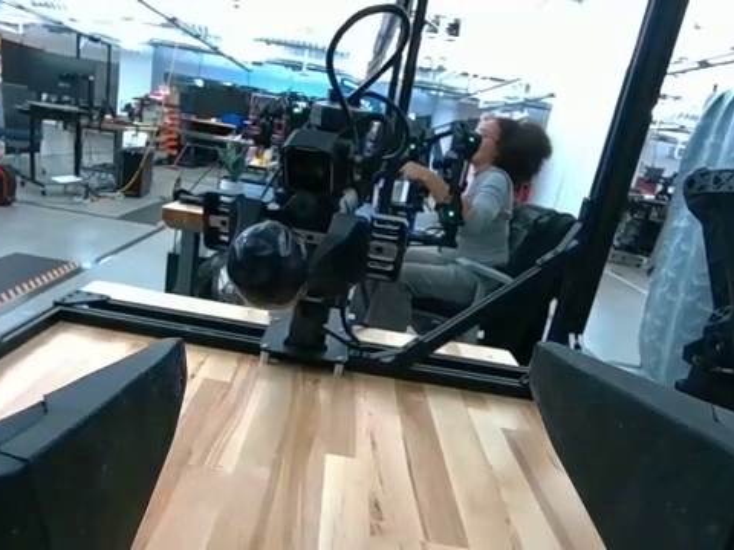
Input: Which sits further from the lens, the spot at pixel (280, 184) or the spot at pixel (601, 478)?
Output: The spot at pixel (280, 184).
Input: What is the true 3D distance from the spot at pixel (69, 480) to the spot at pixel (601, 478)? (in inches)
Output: 3.3 inches.
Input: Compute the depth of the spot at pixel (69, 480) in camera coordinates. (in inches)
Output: 2.4 inches.
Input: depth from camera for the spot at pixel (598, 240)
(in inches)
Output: 26.5 inches.
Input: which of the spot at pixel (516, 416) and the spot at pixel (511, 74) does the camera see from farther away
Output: The spot at pixel (511, 74).
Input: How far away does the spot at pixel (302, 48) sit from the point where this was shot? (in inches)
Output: 193.1 inches.
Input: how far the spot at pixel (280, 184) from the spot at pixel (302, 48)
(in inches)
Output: 195.7 inches.
